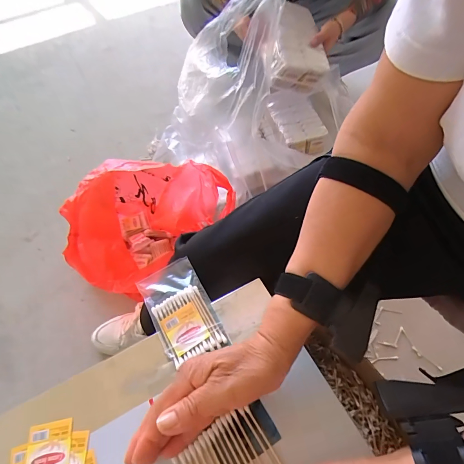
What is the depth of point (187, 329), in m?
0.336
